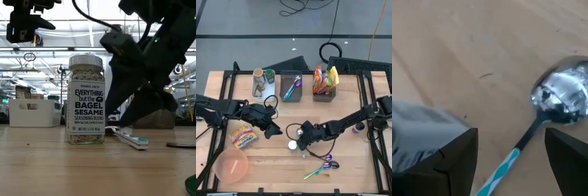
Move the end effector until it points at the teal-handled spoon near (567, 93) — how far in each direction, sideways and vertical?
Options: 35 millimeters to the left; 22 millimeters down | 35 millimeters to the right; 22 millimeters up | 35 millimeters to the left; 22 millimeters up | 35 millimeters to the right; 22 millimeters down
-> 35 millimeters to the right; 22 millimeters up
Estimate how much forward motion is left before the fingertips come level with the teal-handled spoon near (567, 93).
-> 11 millimeters.
